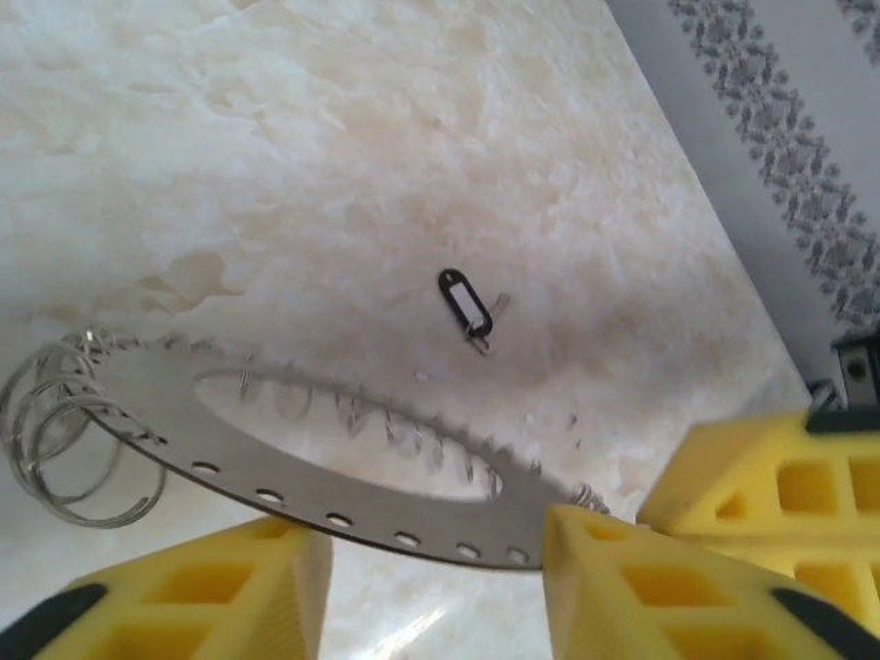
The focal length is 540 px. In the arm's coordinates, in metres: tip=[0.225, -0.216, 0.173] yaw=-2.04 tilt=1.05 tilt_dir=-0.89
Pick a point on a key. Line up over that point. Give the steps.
Key: pixel (468, 307)
Going straight down, the gripper lands at: (200, 568)
Error right in the image: about 0.130 m
Error up in the image: about 0.155 m
Image right, in the arm's axes = (cos(yaw), sin(yaw)) = (cos(-2.04), sin(-2.04)) = (-0.452, -0.892)
Image up, in the arm's axes = (-sin(yaw), cos(yaw)) = (0.892, -0.452)
Move = error right * image right + error up * image up = 0.130 * (-0.452, -0.892) + 0.155 * (0.892, -0.452) = (0.079, -0.186) m
New position = tip + move = (0.225, -0.216) + (0.079, -0.186) = (0.304, -0.402) m
Length of the move = sqrt(0.079^2 + (-0.186)^2) = 0.202 m
Lined up before the move (within 0.02 m)? 0.202 >= 0.02, so no
